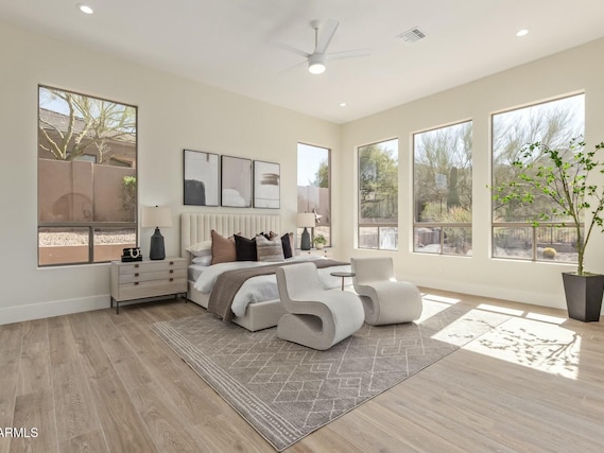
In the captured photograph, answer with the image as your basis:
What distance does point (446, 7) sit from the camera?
337cm

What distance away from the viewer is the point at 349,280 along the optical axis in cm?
480

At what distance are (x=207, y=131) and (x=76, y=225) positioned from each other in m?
2.37

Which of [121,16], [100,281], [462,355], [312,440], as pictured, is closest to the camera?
[312,440]

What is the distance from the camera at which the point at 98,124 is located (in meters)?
4.38

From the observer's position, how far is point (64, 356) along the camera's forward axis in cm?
277

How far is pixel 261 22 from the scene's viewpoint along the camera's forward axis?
11.9 ft

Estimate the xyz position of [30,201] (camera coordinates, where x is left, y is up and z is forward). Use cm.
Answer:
(327, 31, 384)

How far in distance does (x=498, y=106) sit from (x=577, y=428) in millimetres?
4550

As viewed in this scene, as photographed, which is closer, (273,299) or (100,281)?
(273,299)

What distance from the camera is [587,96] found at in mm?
4105

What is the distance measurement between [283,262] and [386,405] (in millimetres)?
2904

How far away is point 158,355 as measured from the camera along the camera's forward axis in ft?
9.21

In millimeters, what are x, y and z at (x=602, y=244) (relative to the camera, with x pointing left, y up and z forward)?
(-3804, -228, 4020)

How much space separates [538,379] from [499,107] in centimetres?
410

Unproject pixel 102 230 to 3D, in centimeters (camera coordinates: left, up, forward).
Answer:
(274, -6, 438)

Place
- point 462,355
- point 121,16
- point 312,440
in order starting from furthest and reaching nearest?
point 121,16 > point 462,355 > point 312,440

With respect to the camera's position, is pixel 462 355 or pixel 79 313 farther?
pixel 79 313

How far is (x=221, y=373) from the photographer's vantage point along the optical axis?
2.45 metres

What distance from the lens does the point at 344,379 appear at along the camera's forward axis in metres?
2.37

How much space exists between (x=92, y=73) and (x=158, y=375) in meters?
4.03

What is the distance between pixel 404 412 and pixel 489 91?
503 cm

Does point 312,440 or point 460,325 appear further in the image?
point 460,325
